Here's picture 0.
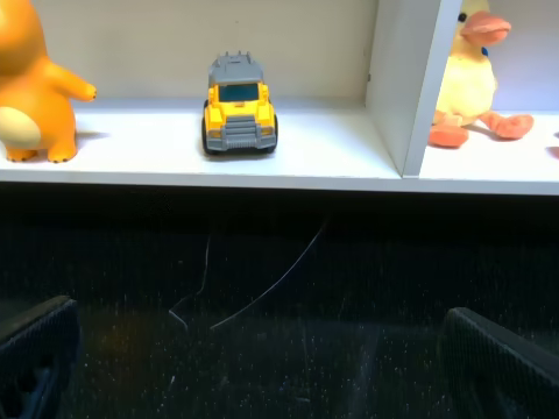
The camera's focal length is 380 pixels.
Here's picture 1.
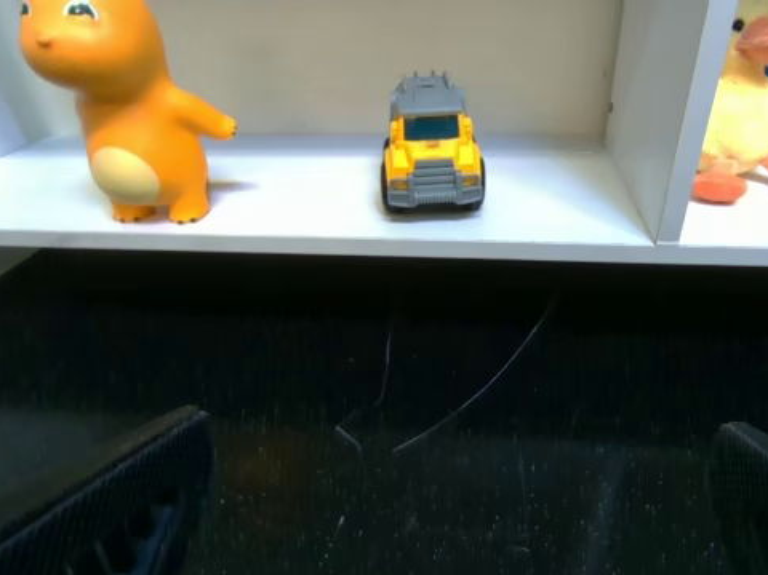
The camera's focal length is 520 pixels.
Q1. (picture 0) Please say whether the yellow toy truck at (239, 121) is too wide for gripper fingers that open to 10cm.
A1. no

